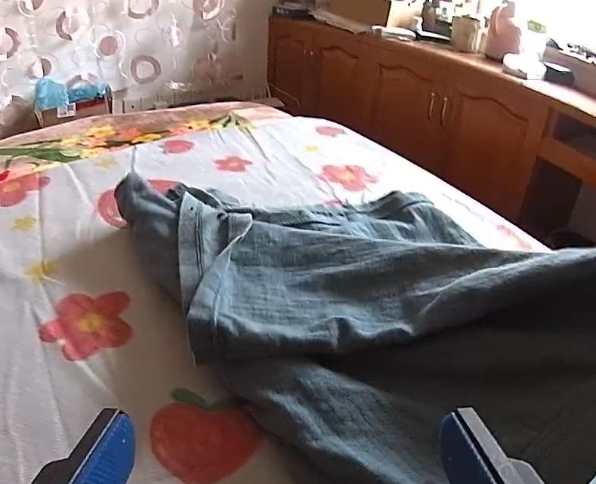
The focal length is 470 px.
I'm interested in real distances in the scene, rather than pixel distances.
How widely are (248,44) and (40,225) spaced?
2013 mm

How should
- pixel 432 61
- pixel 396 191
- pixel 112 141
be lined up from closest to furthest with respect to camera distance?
pixel 396 191 → pixel 112 141 → pixel 432 61

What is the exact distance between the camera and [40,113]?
1576mm

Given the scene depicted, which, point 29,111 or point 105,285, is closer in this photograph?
point 105,285

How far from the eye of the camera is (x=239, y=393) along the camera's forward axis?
19.4 centimetres

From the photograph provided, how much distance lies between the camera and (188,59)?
1.96 metres

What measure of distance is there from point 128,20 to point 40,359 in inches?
76.08

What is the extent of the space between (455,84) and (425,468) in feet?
4.73

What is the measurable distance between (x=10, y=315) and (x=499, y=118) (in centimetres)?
137.5

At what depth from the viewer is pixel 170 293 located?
251 millimetres

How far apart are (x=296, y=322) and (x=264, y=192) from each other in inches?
6.95

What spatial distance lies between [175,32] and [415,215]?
1.89 m

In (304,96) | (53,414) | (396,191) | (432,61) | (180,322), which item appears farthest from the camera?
(304,96)

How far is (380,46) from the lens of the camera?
160.2 cm

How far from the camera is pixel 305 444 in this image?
166 mm

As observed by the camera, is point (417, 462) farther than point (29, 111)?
No

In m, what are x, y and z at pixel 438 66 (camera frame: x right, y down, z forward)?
(0.458, -0.584, 1.419)

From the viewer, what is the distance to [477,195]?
144.4 cm

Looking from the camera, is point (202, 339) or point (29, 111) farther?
point (29, 111)

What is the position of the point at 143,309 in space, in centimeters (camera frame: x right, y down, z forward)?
(-8.5, 3.6, 24.6)

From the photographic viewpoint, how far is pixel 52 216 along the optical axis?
0.32 m

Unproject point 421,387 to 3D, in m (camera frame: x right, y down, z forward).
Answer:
(0.050, 0.058, 0.177)

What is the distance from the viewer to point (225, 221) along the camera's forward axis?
27.1 cm
